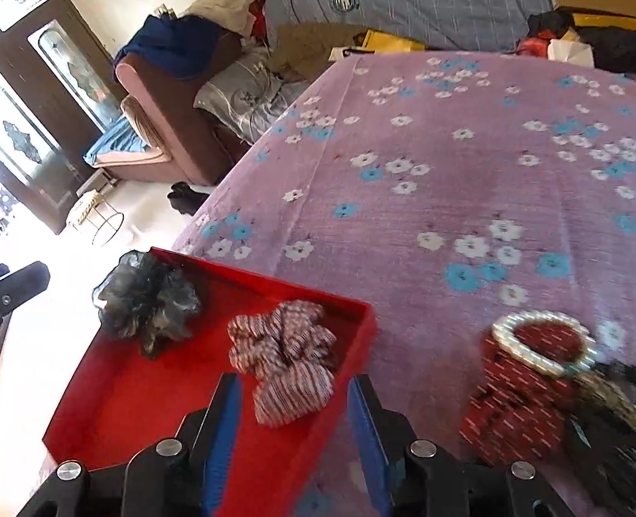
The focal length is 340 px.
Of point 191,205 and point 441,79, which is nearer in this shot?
point 441,79

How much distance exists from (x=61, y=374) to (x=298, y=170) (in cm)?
191.6

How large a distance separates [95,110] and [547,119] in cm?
370.8

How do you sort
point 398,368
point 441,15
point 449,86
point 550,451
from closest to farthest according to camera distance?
point 550,451, point 398,368, point 449,86, point 441,15

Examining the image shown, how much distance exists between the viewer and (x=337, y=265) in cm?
28.4

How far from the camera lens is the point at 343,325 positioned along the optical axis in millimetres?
234

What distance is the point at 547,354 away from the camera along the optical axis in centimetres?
16.6

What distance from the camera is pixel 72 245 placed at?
233.3 cm

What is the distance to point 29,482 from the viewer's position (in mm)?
1048

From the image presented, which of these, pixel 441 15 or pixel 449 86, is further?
pixel 441 15

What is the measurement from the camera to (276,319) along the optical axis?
8.98 inches

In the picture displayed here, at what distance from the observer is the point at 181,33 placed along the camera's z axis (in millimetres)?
1294

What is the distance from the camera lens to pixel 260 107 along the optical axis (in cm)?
139.8

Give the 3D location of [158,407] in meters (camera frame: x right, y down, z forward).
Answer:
(-0.131, 0.122, 0.242)

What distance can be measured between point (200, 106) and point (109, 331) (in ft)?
5.17

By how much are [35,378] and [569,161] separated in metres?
2.52

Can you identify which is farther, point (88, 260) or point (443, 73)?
point (88, 260)

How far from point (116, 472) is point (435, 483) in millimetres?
74

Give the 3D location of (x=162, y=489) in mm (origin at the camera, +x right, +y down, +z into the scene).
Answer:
(-32, 48, 55)

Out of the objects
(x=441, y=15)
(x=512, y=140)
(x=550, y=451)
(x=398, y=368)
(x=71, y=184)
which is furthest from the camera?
(x=71, y=184)

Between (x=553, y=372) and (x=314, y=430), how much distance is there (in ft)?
0.47

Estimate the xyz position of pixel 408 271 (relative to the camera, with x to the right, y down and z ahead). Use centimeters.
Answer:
(6.9, 0.9, 25.8)

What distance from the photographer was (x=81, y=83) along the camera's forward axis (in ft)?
8.13
